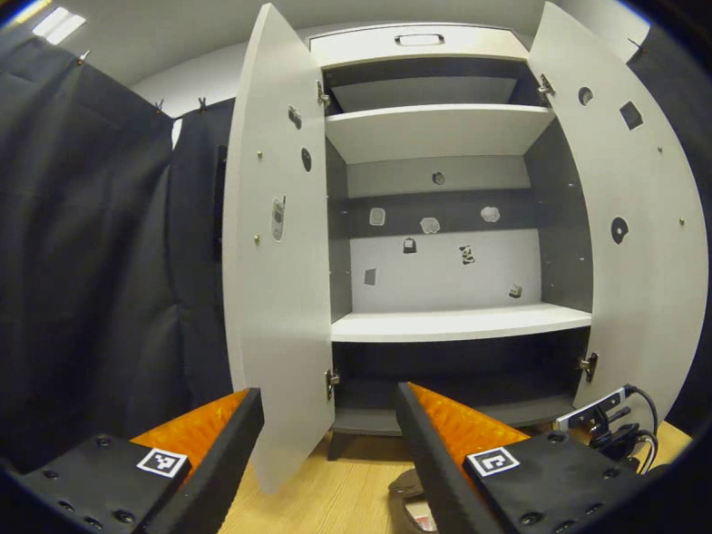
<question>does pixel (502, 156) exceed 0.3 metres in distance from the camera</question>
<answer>Yes</answer>
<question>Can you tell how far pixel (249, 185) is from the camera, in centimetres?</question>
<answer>Roughly 24.6 centimetres</answer>
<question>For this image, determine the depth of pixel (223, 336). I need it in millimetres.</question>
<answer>Roughly 964 millimetres</answer>
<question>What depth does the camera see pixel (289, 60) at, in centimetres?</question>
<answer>Roughly 33.2 centimetres</answer>
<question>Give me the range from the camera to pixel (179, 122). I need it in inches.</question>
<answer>Roughly 38.0 inches</answer>
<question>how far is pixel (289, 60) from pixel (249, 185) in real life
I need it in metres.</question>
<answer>Roughly 0.291 metres</answer>
